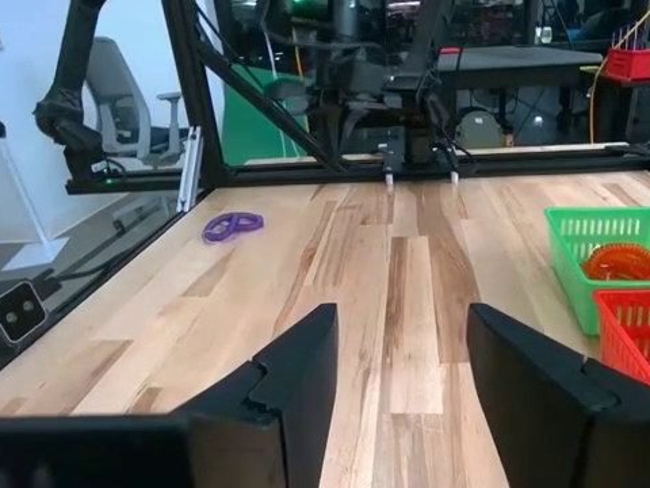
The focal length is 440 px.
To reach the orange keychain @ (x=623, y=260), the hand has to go right.
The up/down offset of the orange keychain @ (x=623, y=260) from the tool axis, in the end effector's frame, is 9.4 centimetres down.
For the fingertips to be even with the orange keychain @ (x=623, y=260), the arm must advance 26.6 centimetres.
